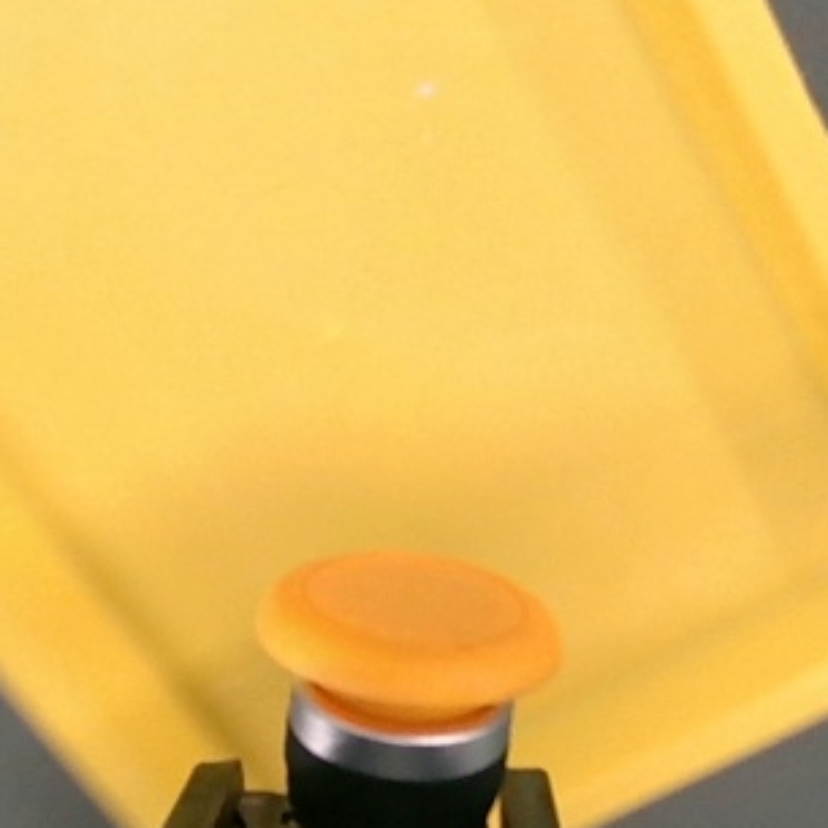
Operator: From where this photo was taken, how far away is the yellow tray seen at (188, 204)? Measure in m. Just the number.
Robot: 0.282
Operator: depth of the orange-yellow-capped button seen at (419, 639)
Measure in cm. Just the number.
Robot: 12.9
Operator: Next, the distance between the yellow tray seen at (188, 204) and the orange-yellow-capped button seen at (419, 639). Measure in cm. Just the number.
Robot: 18.9
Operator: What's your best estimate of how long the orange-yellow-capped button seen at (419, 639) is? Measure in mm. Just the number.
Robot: 38
